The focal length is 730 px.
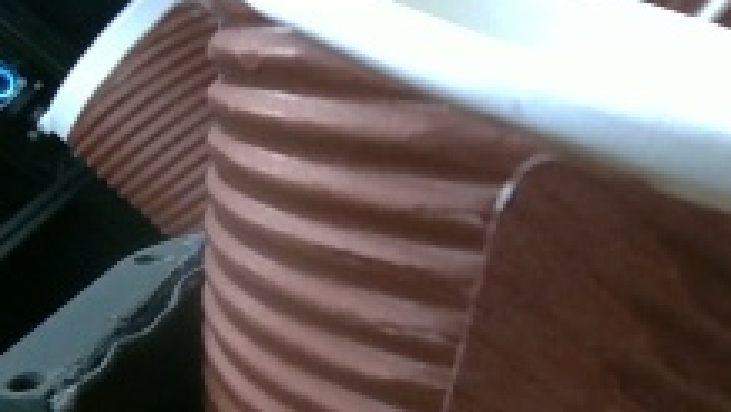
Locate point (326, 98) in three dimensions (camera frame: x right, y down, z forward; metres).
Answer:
(-0.003, -0.008, 0.055)

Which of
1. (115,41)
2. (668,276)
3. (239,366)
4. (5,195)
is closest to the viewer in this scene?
(668,276)

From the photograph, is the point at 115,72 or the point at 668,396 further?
the point at 115,72

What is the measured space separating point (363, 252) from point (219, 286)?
0.066 feet

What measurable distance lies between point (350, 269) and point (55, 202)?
1423 mm

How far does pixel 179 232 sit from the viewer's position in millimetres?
214

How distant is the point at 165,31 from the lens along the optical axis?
0.658ft

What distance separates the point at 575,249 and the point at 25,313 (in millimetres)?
1356

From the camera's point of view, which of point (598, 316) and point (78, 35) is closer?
point (598, 316)

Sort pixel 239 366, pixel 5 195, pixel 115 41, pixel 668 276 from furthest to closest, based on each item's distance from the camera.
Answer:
pixel 5 195 > pixel 115 41 > pixel 239 366 > pixel 668 276

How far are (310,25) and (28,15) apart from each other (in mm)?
1592

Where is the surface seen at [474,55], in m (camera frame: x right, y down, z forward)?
(0.007, -0.010, 0.047)

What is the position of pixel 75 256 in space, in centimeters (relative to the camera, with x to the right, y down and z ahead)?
(-49.5, 8.9, 137.2)

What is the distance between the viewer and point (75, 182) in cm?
142.4

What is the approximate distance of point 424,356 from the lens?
0.054m

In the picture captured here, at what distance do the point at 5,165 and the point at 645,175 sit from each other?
4.949 feet

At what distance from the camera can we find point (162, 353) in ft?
0.258

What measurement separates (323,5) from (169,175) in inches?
6.25

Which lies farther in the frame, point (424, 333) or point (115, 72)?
point (115, 72)

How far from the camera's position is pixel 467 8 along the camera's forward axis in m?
0.101

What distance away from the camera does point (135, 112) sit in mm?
201

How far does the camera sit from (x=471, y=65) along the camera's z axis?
0.047 m

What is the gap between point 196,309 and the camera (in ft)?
0.277
